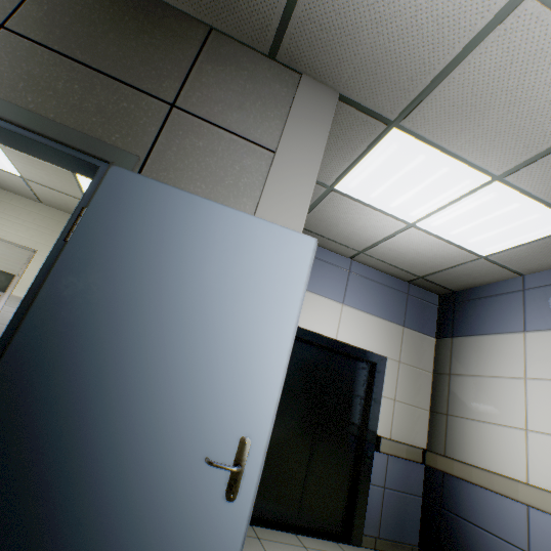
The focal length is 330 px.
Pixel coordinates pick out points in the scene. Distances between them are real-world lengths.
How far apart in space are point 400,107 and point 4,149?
5.12 m

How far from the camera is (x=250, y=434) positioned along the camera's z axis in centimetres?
139

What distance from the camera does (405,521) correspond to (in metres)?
4.10

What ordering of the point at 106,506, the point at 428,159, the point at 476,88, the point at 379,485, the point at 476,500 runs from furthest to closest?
1. the point at 379,485
2. the point at 476,500
3. the point at 428,159
4. the point at 476,88
5. the point at 106,506

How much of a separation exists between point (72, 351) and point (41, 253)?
5752 mm

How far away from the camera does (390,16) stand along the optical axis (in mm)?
1728

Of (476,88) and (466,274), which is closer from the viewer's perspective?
(476,88)

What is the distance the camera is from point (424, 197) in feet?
10.0

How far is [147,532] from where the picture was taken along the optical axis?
1.23 meters

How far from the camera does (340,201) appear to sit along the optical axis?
3.47 m

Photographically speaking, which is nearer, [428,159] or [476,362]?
[428,159]

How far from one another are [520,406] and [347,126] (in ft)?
10.9

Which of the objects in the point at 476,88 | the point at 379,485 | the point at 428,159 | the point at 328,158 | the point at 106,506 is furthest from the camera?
the point at 379,485

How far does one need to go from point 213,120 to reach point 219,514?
1940 mm

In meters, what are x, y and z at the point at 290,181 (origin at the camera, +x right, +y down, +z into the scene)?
(0.09, -0.57, 1.94)

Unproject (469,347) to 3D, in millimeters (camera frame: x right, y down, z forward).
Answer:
(2494, 913, 4280)

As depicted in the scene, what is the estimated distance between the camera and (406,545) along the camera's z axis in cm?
402

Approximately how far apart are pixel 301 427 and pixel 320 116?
3.48 metres

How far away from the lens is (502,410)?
3.64 meters

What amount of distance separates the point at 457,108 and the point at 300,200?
1271 mm

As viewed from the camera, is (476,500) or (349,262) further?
(349,262)

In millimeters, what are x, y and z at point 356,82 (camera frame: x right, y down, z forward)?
(551, -1309, 2143)

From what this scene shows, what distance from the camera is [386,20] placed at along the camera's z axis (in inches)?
69.0
